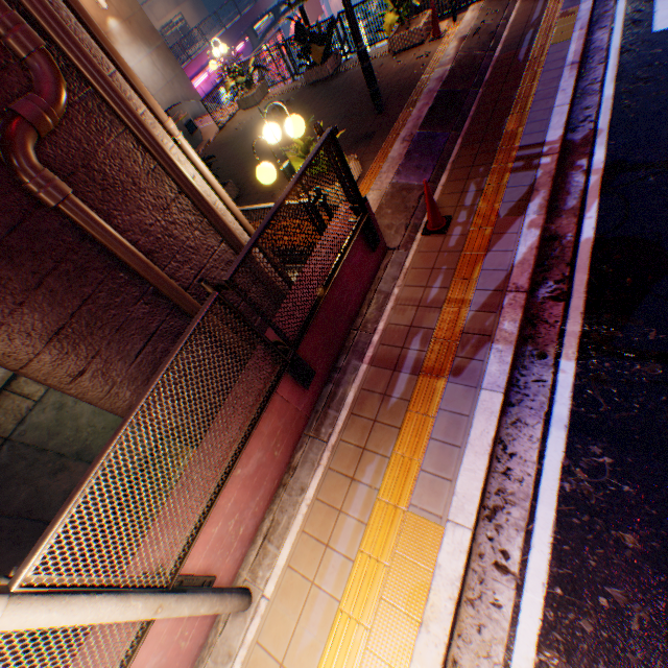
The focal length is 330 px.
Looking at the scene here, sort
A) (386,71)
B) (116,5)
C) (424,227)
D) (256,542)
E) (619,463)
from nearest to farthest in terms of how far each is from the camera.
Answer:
(619,463)
(256,542)
(424,227)
(386,71)
(116,5)

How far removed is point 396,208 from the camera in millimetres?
5902

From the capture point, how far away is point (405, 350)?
436cm

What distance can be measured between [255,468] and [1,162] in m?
3.61

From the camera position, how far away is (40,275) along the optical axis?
3.13 metres

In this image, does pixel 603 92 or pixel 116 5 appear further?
pixel 116 5

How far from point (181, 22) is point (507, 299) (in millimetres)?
62148

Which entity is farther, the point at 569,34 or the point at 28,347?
the point at 569,34

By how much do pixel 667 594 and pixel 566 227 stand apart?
4.08 metres

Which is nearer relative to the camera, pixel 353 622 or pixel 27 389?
pixel 353 622

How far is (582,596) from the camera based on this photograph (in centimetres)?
264

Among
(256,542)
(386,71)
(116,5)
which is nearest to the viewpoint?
(256,542)

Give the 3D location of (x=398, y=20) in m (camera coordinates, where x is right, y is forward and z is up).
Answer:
(1.86, 9.70, 9.10)

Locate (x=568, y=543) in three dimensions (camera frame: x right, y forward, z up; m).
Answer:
(2.00, 2.85, -1.79)

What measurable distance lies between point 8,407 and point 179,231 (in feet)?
33.4

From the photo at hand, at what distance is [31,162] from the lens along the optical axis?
2.75 m

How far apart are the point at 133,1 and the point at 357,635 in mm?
27800

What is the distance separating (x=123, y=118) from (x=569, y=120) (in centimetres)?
680

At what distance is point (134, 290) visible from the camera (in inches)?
150

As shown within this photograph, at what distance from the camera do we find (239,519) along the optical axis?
140 inches

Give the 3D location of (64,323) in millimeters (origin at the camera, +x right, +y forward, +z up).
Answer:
(-2684, 3322, 109)

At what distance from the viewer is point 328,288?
3.96m

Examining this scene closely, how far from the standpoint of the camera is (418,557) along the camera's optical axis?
3.06 m
